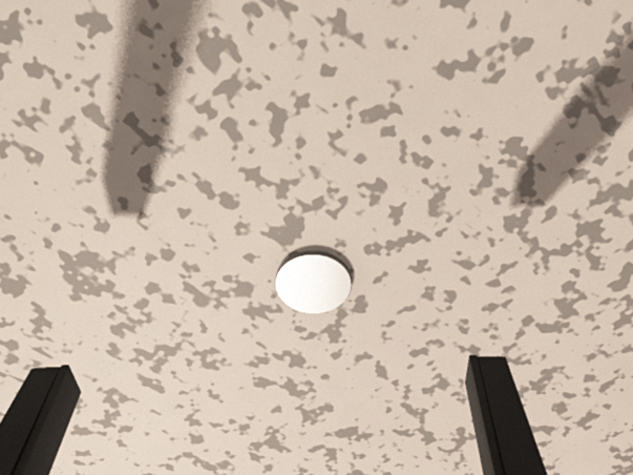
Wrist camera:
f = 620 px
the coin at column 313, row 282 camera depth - 6.6in
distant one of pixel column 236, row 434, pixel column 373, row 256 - pixel column 236, row 434
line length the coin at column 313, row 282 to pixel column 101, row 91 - 2.7in
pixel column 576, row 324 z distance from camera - 6.9in
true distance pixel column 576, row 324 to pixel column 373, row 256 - 2.5in
